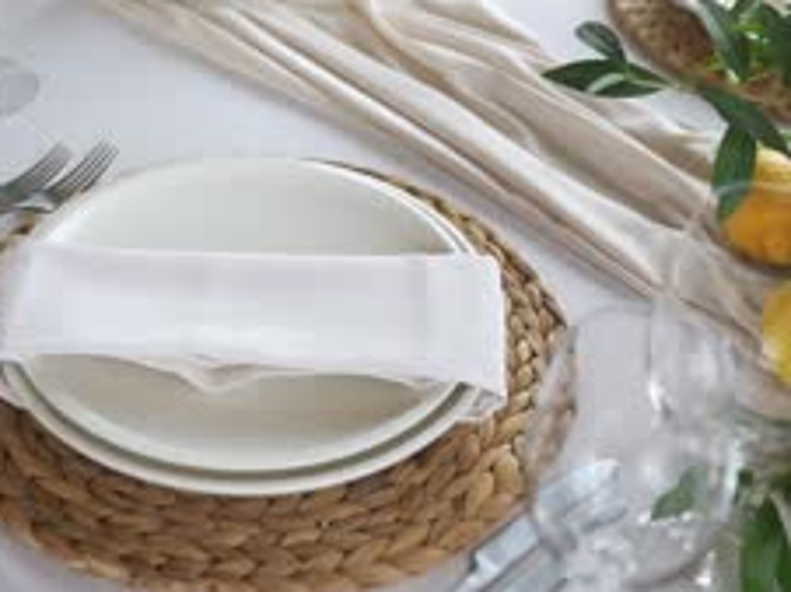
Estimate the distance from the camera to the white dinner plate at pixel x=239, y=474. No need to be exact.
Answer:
1.3 m
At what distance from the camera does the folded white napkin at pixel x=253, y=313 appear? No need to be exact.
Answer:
1.4 m
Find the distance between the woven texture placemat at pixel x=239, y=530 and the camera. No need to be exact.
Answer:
1.3 m
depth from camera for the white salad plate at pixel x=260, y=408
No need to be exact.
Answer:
1.4 m
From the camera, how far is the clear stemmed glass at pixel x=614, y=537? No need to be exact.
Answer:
1.2 m
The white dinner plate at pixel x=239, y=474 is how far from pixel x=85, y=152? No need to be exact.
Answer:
0.4 m
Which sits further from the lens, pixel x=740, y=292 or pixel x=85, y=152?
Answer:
pixel x=85, y=152
